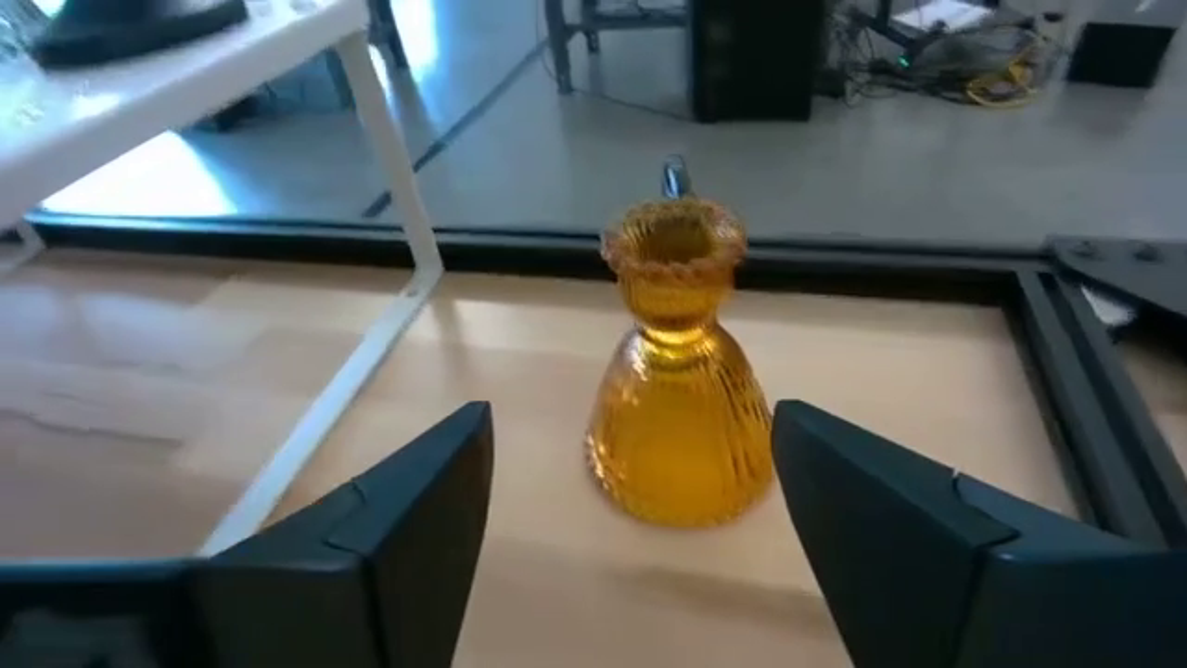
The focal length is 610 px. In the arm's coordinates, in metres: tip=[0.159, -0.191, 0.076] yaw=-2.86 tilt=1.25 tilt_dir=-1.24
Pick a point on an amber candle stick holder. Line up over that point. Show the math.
Amber candle stick holder: pixel (677, 372)
Going straight down, the gripper lands at: (683, 652)
Gap right in the image: about 0.007 m
Gap up in the image: about 0.061 m
Image right, in the arm's axes = (cos(yaw), sin(yaw)) = (cos(-2.86), sin(-2.86)) = (-0.961, -0.278)
Image up, in the arm's axes = (-sin(yaw), cos(yaw)) = (0.278, -0.961)
Move = gap right * image right + gap up * image up = 0.007 * (-0.961, -0.278) + 0.061 * (0.278, -0.961) = (0.010, -0.061) m
Target = tip + move = (0.159, -0.191) + (0.010, -0.061) = (0.169, -0.252) m
Distance to move = sqrt(0.010^2 + (-0.061)^2) = 0.062 m
Already lined up (within 0.02 m)? 0.062 >= 0.02, so no
